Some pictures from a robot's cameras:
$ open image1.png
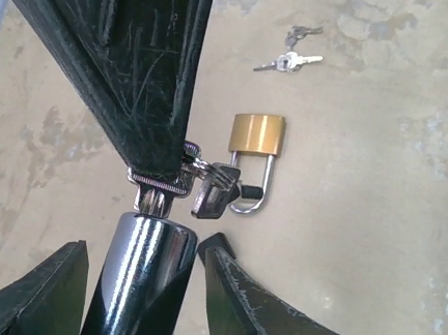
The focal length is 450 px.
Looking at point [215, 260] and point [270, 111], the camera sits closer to point [215, 260].
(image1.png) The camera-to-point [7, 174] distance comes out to 62.4 centimeters.
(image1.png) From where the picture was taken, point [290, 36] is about 55.0 centimeters away.
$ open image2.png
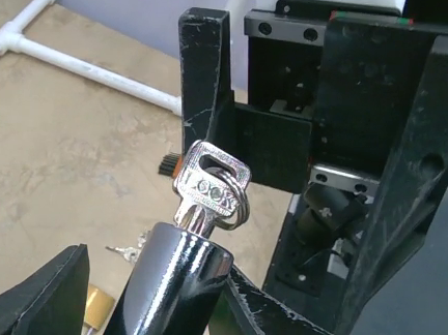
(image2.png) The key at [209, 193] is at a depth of 11.2 centimeters.
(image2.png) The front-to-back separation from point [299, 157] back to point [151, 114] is 56.7 centimeters.
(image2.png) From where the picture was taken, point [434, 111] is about 16.5 centimeters away.
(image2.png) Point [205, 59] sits 19.2 centimeters from the camera.
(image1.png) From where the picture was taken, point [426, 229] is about 43.4 centimeters away.
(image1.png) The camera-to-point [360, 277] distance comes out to 43.6 centimeters.
